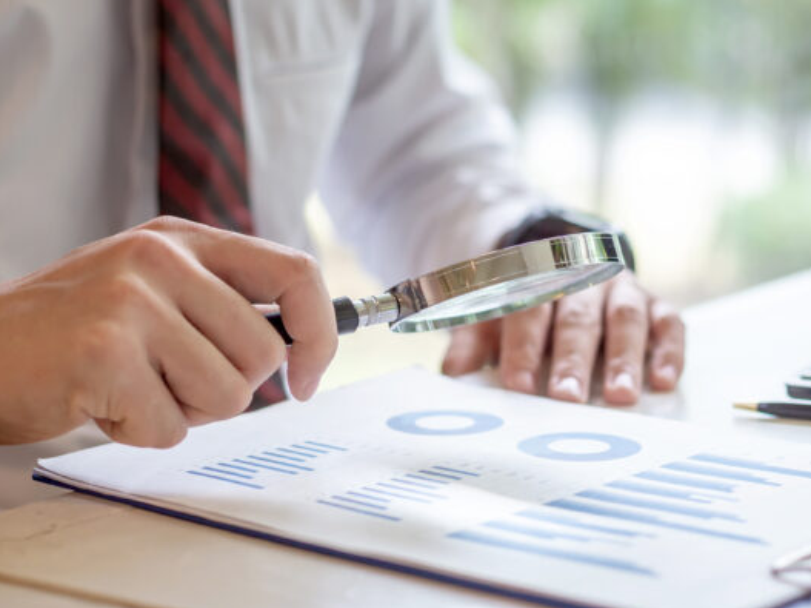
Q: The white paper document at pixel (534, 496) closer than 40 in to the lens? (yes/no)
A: Yes
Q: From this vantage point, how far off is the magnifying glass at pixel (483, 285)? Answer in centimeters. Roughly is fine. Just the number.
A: 85
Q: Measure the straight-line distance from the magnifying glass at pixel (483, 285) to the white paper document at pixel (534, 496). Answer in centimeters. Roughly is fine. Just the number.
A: 11
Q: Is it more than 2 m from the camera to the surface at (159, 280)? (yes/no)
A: No
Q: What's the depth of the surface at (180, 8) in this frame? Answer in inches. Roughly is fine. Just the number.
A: 44
